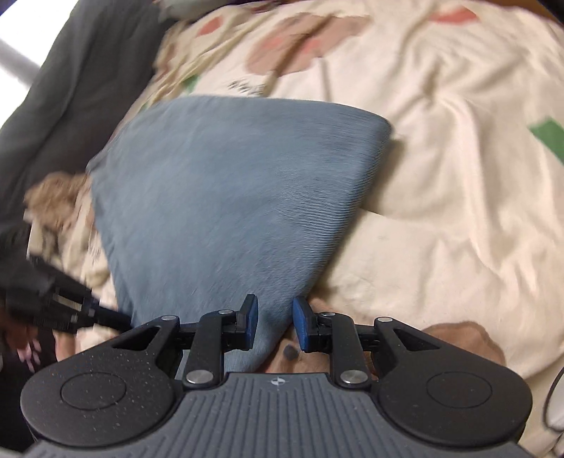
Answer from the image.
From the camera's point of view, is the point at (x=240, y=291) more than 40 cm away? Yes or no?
No.
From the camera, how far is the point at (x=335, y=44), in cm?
28.1 cm.
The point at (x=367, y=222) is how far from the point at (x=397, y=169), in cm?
5.2 cm.
